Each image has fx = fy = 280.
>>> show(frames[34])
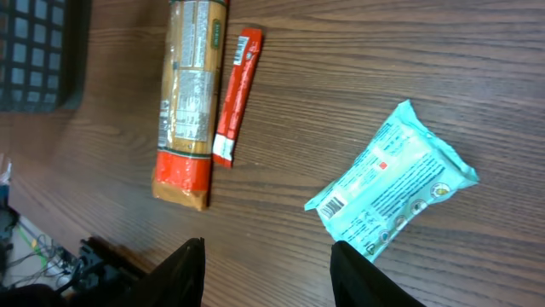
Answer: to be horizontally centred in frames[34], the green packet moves left.
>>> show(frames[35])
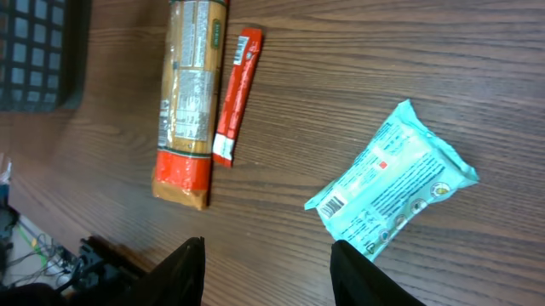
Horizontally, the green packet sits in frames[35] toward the right.
